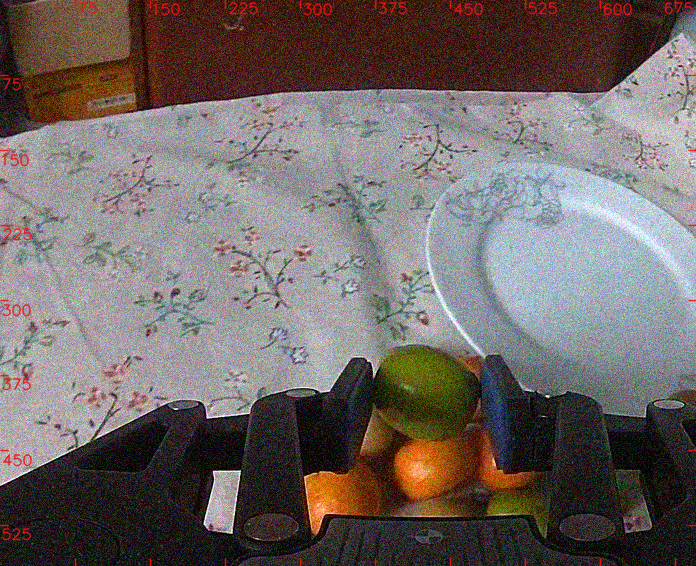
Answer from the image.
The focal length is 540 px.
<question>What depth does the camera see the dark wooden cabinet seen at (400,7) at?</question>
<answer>0.337 m</answer>
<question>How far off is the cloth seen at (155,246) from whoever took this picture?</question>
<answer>0.284 m</answer>
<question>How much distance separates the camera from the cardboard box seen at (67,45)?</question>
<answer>0.407 m</answer>
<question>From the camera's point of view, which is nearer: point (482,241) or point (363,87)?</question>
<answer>Point (482,241)</answer>
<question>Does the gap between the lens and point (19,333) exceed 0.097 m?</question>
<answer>Yes</answer>
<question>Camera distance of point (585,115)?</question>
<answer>0.405 m</answer>
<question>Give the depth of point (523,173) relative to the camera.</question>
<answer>0.339 m</answer>
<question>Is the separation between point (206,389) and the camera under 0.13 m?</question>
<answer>No</answer>
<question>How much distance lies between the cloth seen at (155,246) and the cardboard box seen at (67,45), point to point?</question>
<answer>0.271 m</answer>
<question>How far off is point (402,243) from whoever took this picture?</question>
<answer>0.304 m</answer>
